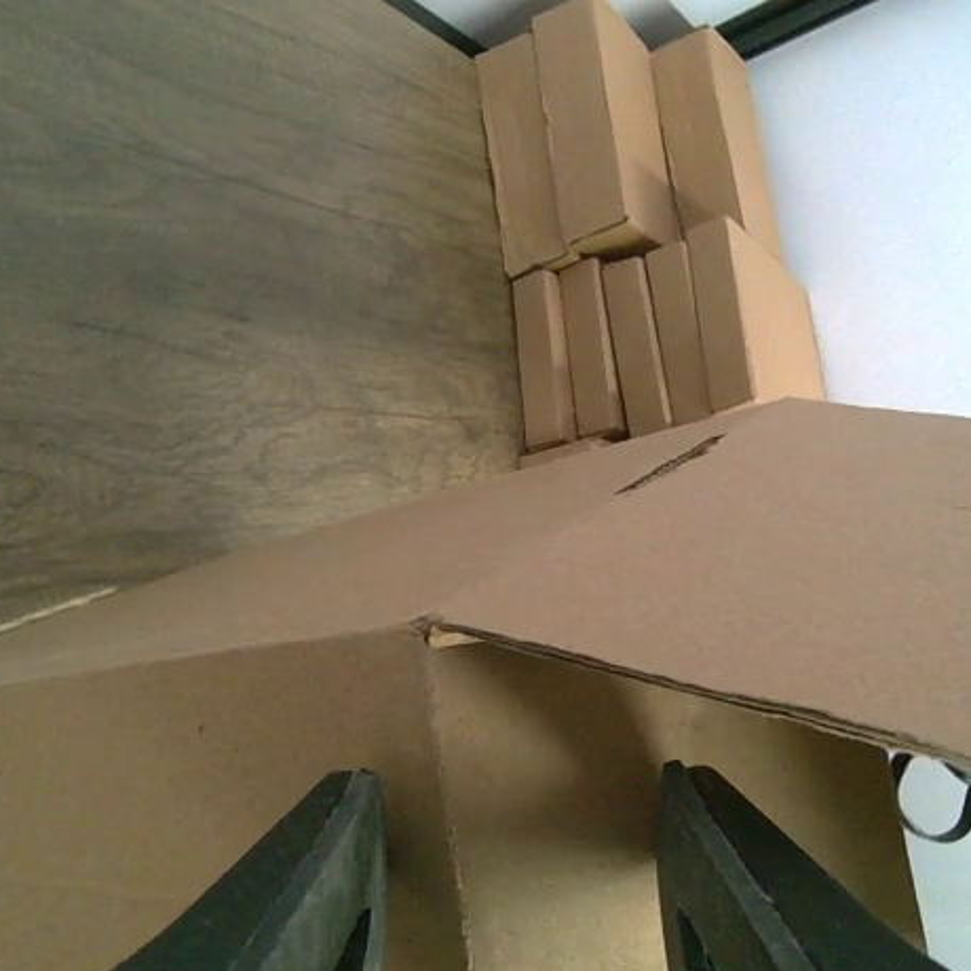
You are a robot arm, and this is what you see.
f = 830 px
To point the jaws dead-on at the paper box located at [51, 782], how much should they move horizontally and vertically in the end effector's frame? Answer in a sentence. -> It's 7.6 cm to the left and 2.3 cm down in the gripper's frame.
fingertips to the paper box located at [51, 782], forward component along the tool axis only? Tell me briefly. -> About 3.0 cm.
